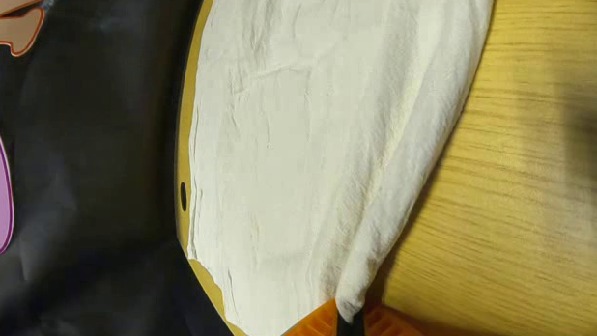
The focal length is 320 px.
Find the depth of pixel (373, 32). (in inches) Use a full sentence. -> Pixel (373, 32) sits 4.6 in from the camera.
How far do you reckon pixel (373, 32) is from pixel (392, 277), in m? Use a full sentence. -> The segment joining pixel (373, 32) and pixel (392, 277) has a length of 0.119 m.
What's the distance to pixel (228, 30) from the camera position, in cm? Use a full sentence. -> Relative to the camera, pixel (228, 30) sits at a depth of 26.2 cm.
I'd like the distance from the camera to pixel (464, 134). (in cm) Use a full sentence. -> The range from the camera to pixel (464, 134) is 8.7 cm.
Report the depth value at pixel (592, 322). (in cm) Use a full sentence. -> The estimated depth of pixel (592, 322) from the camera is 4.7 cm.
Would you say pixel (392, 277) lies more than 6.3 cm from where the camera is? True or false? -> True.
